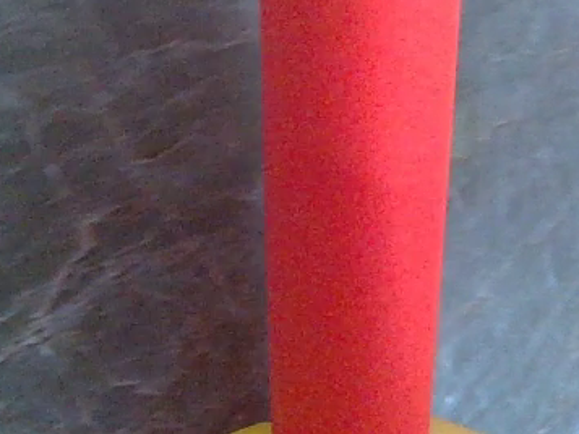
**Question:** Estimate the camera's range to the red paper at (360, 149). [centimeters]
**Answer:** 5.2 cm.

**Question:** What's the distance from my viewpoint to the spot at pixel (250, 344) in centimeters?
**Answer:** 15.7 cm.

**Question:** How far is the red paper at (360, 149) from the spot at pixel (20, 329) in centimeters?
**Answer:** 9.2 cm.

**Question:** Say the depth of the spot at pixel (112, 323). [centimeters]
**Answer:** 13.3 cm.

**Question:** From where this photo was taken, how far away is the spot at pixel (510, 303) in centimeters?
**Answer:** 24.0 cm.

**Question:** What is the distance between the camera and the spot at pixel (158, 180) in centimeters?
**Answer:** 13.6 cm.

